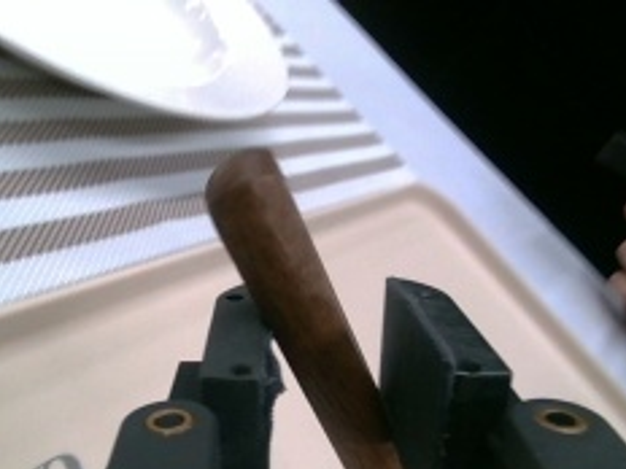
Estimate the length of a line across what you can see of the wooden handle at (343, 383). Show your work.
True span ≈ 1.1 cm
Endpoints: (308, 400), (367, 373)
Apparent span = √((367 - 308)² + (400 - 373)²) = 65 px
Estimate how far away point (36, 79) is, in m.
0.230
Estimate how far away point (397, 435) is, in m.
0.098
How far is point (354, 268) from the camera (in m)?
0.283
